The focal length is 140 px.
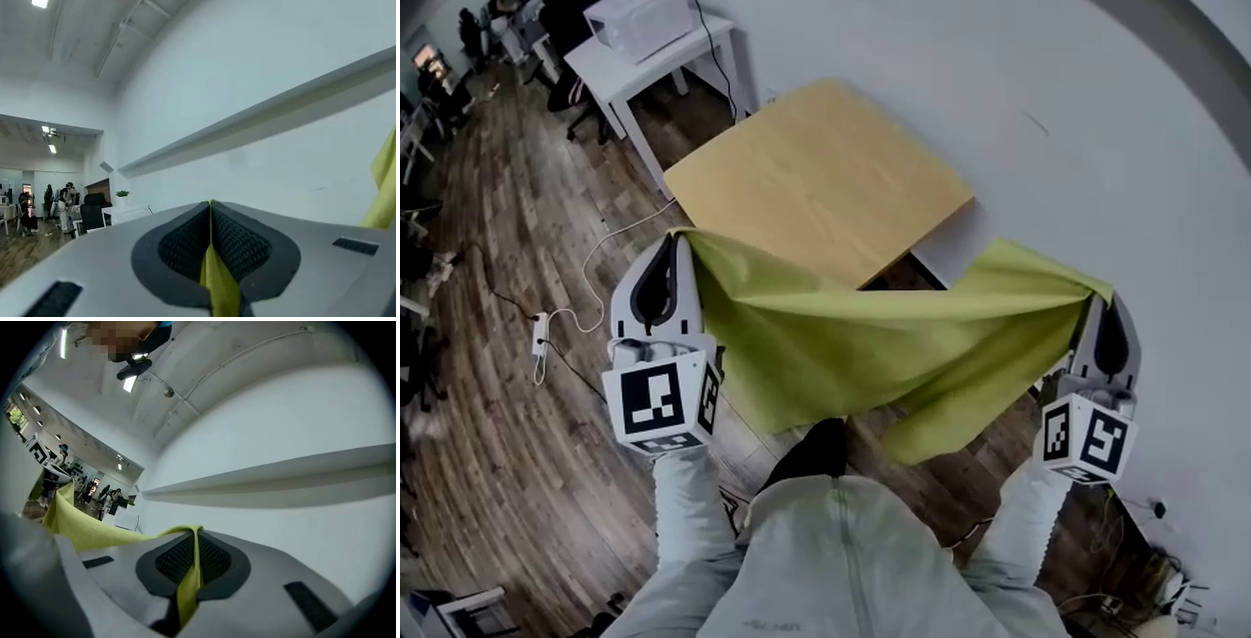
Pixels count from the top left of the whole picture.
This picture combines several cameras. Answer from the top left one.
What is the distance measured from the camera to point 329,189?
0.516 m

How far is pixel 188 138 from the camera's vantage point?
3.301 feet

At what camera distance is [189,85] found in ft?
3.084

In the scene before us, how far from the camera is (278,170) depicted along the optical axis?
693mm

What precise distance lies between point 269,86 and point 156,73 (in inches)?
47.38

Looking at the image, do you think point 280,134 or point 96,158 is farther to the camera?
point 96,158

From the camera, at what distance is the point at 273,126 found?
702 mm

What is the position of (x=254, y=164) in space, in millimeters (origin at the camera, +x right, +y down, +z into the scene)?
(334, 41, 785)

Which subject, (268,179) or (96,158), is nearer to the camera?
(268,179)

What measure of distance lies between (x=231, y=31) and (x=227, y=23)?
0.121m

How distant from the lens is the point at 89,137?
4120mm

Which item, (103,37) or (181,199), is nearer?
(181,199)

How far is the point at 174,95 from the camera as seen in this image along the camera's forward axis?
41.62 inches

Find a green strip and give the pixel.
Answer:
(219, 296)

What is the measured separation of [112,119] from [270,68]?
2.409 meters

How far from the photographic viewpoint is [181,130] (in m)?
0.981

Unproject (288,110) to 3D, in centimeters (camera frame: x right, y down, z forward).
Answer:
(49.6, -25.1, 63.4)

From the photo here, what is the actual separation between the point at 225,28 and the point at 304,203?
124.1cm
